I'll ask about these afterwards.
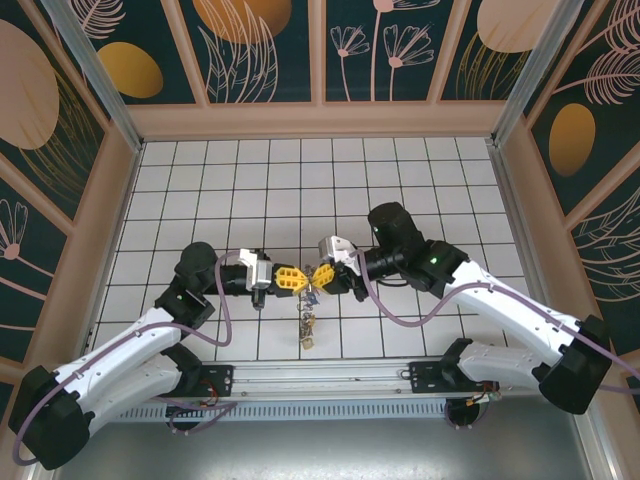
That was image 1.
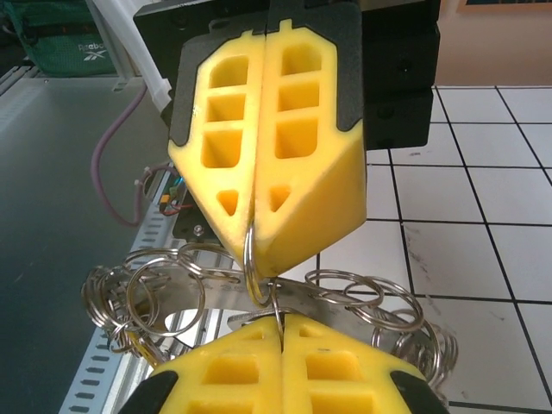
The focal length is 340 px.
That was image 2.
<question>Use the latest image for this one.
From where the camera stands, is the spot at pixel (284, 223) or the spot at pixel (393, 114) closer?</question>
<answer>the spot at pixel (284, 223)</answer>
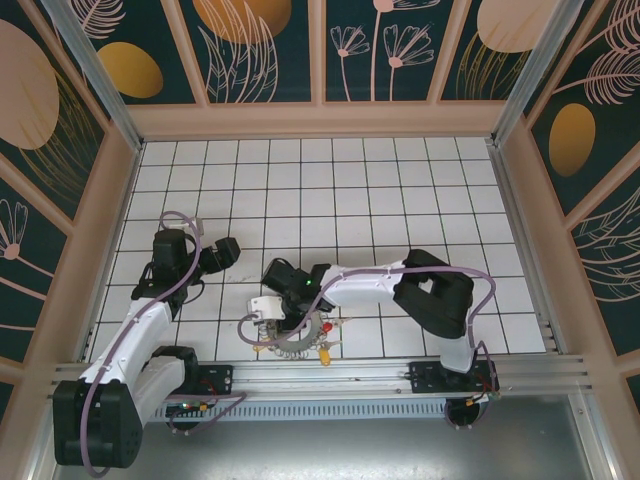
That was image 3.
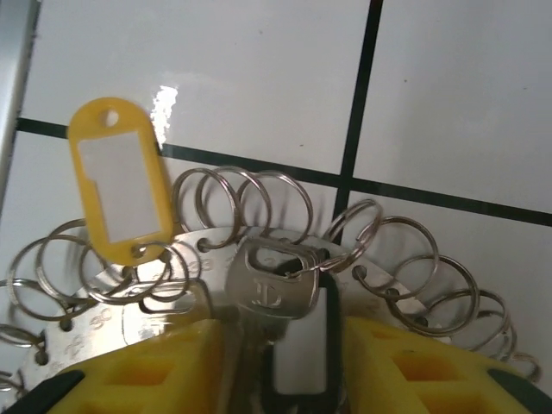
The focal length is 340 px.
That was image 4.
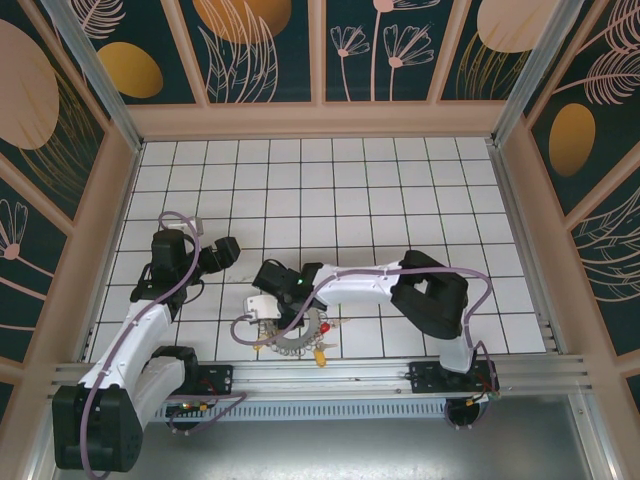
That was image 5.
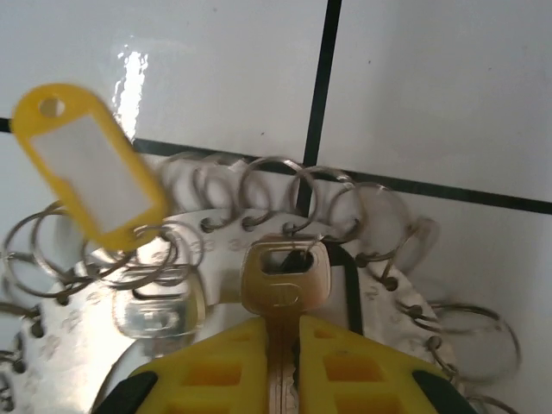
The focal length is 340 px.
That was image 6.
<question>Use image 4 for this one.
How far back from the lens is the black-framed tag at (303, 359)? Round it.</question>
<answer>around 9 cm</answer>
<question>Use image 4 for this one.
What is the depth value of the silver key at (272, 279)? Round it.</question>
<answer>around 9 cm</answer>
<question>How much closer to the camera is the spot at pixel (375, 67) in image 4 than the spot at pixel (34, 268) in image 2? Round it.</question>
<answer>31 cm</answer>
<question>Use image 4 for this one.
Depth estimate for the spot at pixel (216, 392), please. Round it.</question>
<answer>around 9 cm</answer>
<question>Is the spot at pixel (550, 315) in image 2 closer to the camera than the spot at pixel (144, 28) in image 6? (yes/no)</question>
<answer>no</answer>
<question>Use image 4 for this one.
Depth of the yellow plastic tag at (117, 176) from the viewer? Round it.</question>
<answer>around 10 cm</answer>
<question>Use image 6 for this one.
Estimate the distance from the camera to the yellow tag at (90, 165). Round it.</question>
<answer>around 9 cm</answer>
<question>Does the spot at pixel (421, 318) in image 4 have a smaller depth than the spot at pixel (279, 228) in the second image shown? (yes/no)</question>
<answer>no</answer>
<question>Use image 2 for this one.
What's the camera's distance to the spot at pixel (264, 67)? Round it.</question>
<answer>around 9 cm</answer>
